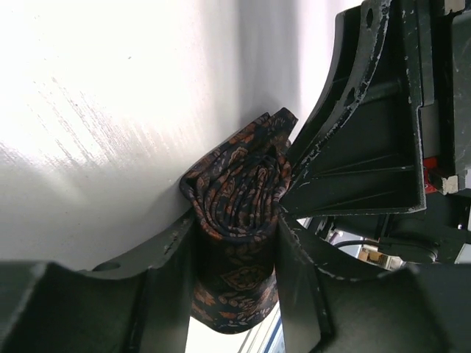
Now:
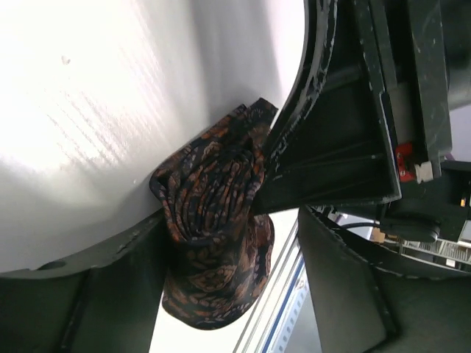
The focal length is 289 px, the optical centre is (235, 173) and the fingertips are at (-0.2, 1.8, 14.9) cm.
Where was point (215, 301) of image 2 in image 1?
[244, 301]
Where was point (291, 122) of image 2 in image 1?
[326, 130]
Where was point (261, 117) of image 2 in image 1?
[283, 126]
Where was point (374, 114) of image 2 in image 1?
[408, 127]
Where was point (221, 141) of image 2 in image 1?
[247, 147]
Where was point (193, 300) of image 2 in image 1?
[222, 300]
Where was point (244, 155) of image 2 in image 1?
[269, 161]
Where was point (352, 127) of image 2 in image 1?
[382, 139]
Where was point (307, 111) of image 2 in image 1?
[344, 120]
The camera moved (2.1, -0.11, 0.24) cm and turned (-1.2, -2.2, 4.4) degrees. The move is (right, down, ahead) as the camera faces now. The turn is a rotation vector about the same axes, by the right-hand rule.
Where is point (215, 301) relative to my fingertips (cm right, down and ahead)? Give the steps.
Match in image 1: (244, 301)
Lens distortion: small
Without the rotation = (244, 301) rotated by (1.2, 2.2, -4.4) degrees = (264, 293)
Disparity in x = 264 − 215 = 49 px
Pixels from centre = 264 − 235 = 29 px
Depth = (focal length × move right − pixels from centre × move ahead) ÷ disparity = (289 × 2.1 − 29 × 0.24) ÷ 49 = (606.9 − 6.96) ÷ 49 = 599.94 ÷ 49 = 12.2 cm
Right of the camera = (x − centre x) × depth ÷ focal length = (215 − 235) × 12.2 ÷ 289 = -0.8 cm
Down from the camera = (y − centre y) × depth ÷ focal length = (301 − 173) × 12.2 ÷ 289 = 5.4 cm
Offset = (right, down, depth) − fingertips = (-0.8, 5.4, 12.2) − (-0.2, 1.8, 14.9) = (-0.6, 3.6, -2.7) cm
Between the fingers? maybe
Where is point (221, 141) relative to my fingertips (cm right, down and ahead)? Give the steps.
Match in image 1: (247, 147)
Lens distortion: small
Without the rotation = (247, 147) rotated by (1.2, 2.2, -4.4) degrees = (256, 140)
Disparity in x = 256 − 221 = 35 px
Pixels from centre = 256 − 235 = 21 px
Depth = (focal length × move right − pixels from centre × move ahead) ÷ disparity = (289 × 2.1 − 21 × 0.24) ÷ 35 = (606.9 − 5.04) ÷ 35 = 601.86 ÷ 35 = 17.2 cm
Right of the camera = (x − centre x) × depth ÷ focal length = (221 − 235) × 17.2 ÷ 289 = -0.8 cm
Down from the camera = (y − centre y) × depth ÷ focal length = (141 − 173) × 17.2 ÷ 289 = -1.9 cm
Offset = (right, down, depth) − fingertips = (-0.8, -1.9, 17.2) − (-0.2, 1.8, 14.9) = (-0.6, -3.7, 2.3) cm
Between the fingers? no
